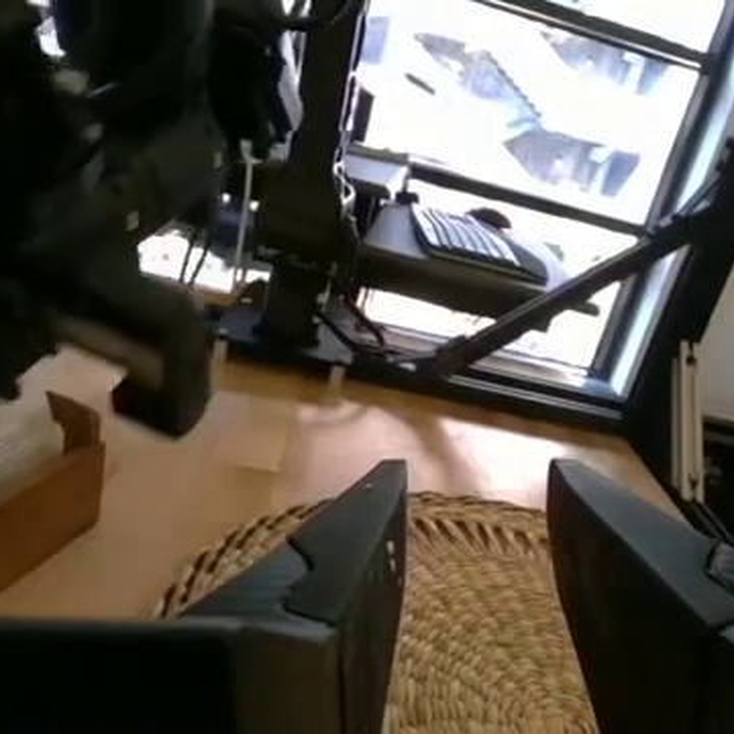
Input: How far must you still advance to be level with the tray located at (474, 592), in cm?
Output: 20.6 cm.
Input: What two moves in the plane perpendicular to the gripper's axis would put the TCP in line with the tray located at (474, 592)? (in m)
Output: Right 0.027 m, then down 0.183 m.
